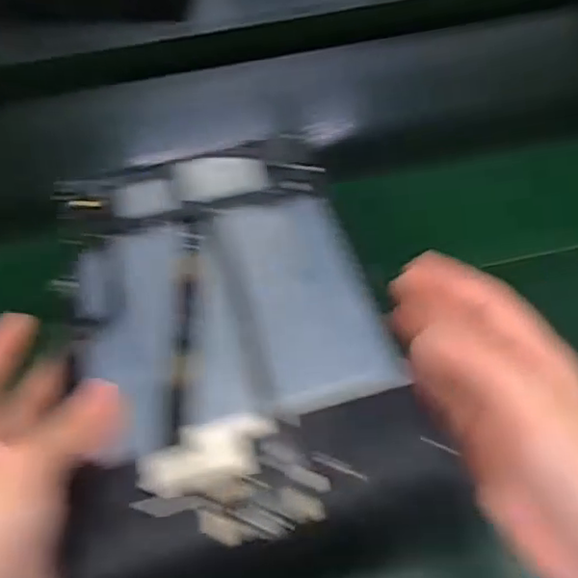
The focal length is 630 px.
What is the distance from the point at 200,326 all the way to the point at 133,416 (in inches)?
2.11

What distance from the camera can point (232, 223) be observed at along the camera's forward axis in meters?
0.351

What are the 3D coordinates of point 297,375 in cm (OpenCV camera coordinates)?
(0.4, 3.7, 27.5)

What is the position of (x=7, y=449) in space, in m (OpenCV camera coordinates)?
(-0.106, 0.060, 0.242)

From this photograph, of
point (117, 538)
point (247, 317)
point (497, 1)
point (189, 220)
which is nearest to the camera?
point (117, 538)

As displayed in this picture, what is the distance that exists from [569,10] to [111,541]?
1.465 m

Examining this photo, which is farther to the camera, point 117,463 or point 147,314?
point 147,314

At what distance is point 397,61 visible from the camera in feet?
4.950

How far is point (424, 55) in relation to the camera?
4.889ft

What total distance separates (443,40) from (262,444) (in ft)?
4.693

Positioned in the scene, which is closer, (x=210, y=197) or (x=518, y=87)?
(x=210, y=197)

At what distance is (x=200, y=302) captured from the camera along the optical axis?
0.312 meters

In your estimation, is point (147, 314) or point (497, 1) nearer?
point (147, 314)

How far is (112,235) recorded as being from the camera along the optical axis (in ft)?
1.155

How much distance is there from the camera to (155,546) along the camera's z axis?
0.249 m

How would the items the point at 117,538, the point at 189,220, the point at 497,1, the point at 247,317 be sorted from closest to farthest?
the point at 117,538 < the point at 247,317 < the point at 189,220 < the point at 497,1

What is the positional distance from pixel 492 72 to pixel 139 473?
1.450 m

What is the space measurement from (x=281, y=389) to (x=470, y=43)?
4.633ft

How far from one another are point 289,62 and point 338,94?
153mm

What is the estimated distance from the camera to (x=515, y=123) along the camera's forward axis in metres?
1.472

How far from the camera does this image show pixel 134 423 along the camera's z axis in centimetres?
26.9

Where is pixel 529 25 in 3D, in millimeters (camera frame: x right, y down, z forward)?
(546, -598, 1395)

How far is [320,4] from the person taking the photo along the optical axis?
0.998m
